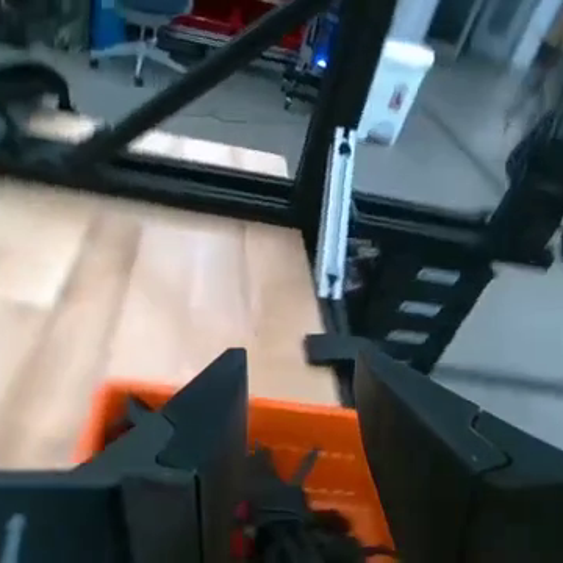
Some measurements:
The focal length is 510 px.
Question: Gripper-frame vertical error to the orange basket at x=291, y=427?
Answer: Down: 83mm.

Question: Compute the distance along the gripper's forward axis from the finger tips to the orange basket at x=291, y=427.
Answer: 96mm.

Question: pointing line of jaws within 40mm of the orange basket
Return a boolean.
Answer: False

